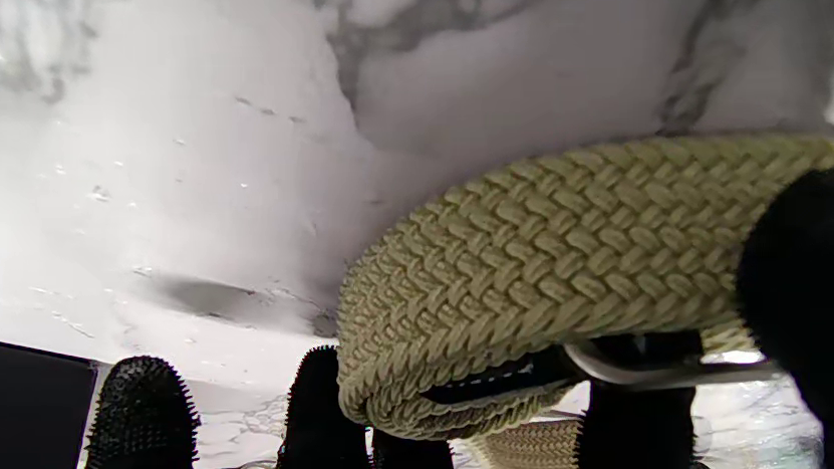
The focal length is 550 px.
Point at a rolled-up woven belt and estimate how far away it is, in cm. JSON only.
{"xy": [579, 248], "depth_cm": 8.2}
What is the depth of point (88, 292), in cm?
13.3
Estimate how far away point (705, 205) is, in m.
0.081
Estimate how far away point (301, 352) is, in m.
0.175
